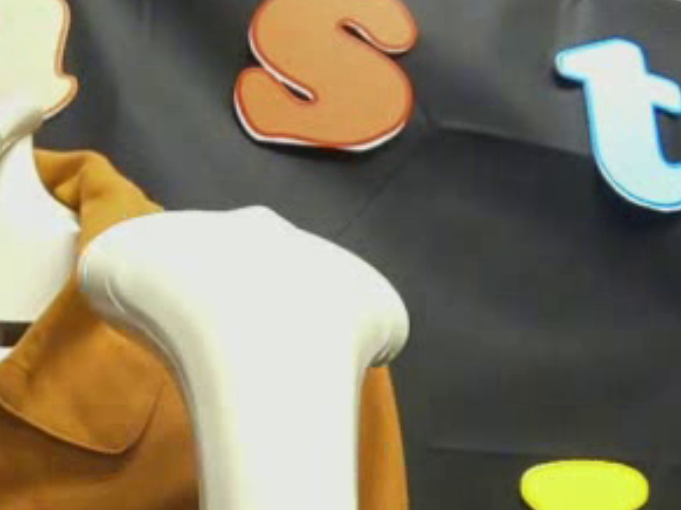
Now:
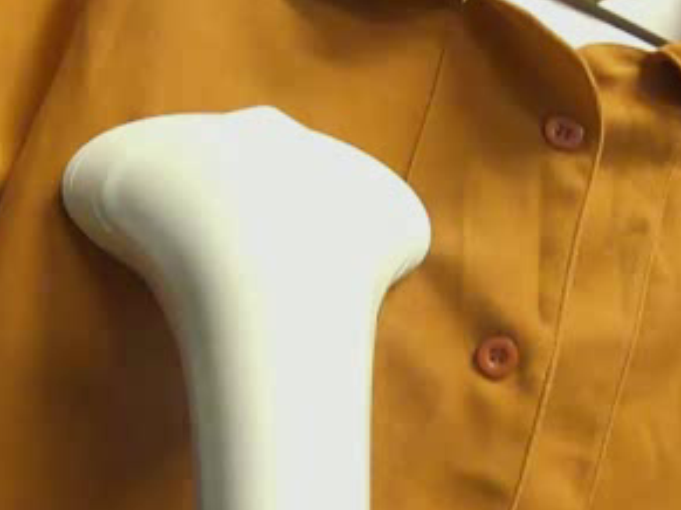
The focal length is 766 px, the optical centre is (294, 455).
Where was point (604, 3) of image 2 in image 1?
out of view
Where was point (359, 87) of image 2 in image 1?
out of view
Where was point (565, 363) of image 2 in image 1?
out of view
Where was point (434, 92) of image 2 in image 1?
out of view
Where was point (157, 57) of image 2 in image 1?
out of view
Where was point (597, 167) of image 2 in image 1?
out of view
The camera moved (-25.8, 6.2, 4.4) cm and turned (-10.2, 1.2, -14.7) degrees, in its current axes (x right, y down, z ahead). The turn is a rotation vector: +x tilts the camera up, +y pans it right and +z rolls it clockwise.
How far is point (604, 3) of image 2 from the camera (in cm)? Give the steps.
In image 1: out of view, so can't triangulate
Depth by eye ≈ 25.2 cm
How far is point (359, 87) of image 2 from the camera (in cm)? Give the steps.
In image 1: out of view, so can't triangulate
Depth by eye ≈ 23.6 cm
